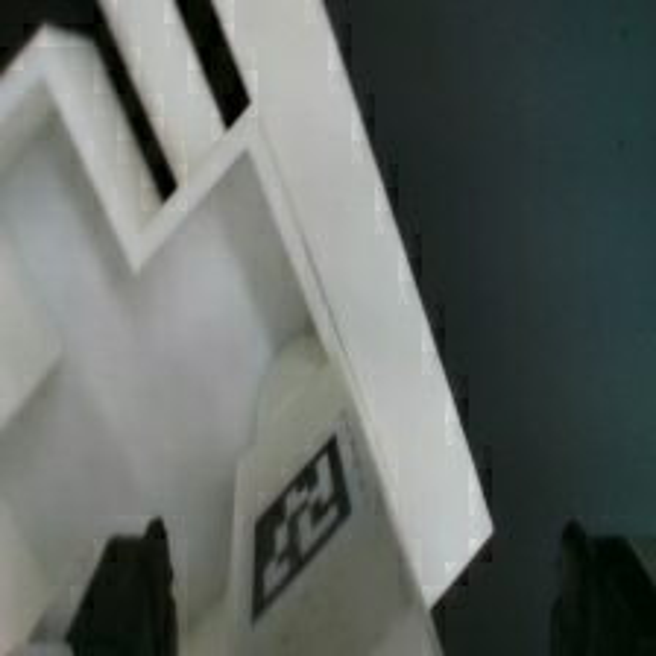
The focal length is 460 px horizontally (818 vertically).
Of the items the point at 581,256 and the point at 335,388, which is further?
the point at 581,256

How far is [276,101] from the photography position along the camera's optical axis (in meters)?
0.11

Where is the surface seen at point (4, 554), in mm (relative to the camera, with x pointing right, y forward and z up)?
(-94, 132, -37)

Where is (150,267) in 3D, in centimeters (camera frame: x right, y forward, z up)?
(-5.3, 13.5, 0.9)

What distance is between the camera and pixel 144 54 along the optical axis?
0.11m

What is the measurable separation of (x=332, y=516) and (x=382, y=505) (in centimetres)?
1.1

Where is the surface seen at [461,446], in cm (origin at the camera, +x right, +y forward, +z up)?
(3.5, 12.8, -1.9)

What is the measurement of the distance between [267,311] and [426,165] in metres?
0.06

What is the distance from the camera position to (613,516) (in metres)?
0.17

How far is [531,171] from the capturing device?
0.490 feet

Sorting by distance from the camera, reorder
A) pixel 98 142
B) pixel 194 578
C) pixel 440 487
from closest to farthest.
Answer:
pixel 98 142, pixel 440 487, pixel 194 578

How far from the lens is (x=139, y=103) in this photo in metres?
0.13

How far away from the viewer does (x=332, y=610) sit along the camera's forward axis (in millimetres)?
70

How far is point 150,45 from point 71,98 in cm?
1.9

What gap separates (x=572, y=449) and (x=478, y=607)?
0.152 feet

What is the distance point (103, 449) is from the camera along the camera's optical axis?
14.0 cm

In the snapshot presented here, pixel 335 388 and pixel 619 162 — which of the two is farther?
pixel 619 162

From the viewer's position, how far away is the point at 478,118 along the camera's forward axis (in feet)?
0.47

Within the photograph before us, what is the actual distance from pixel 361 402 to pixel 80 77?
0.08 m

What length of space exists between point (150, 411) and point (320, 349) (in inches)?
2.10

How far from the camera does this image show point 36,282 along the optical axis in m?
0.13

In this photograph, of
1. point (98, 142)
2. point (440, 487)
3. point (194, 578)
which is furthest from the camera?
point (194, 578)

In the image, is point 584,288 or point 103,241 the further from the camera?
point 584,288
